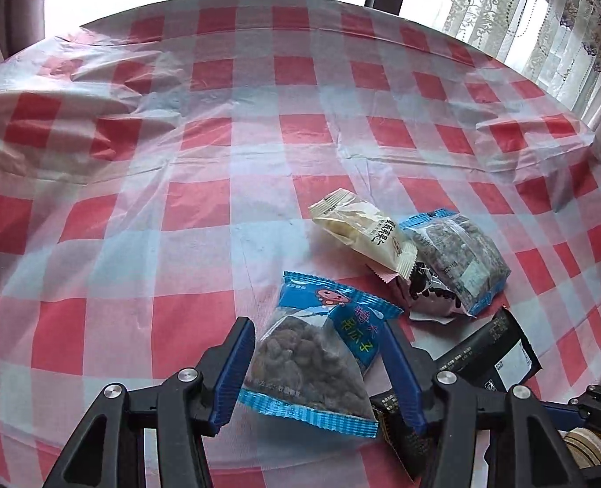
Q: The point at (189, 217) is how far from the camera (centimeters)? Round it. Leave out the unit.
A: 20
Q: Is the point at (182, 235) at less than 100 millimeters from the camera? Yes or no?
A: no
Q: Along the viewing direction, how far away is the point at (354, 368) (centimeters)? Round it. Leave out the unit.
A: 13
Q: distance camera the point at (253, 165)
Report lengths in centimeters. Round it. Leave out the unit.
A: 25
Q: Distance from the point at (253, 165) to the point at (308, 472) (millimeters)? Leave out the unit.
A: 250
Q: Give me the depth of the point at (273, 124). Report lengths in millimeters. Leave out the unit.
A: 294
